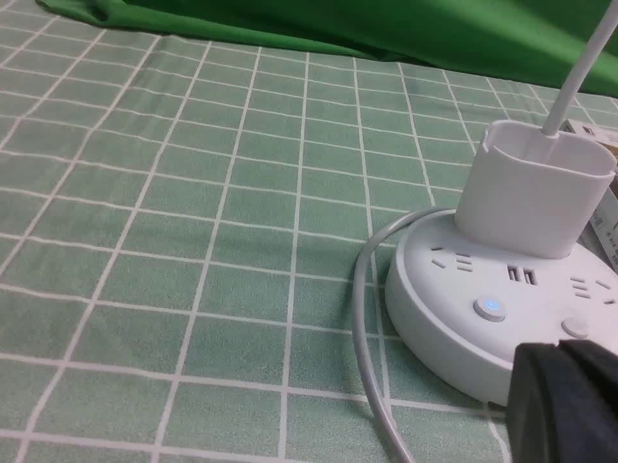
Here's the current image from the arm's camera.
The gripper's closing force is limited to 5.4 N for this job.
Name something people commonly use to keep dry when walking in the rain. An umbrella
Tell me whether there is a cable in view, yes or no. Yes, there is a grey cable in view.
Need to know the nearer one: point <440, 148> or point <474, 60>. point <440, 148>
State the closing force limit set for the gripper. The closing force limit is 5.4 N.
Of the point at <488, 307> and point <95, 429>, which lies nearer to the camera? point <95, 429>
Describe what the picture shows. A white round base with buttons, a cup-shaped holder and a grey cable sits on a green cloth with a white grid, with part of a black gripper at the lower right.
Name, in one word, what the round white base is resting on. Cloth
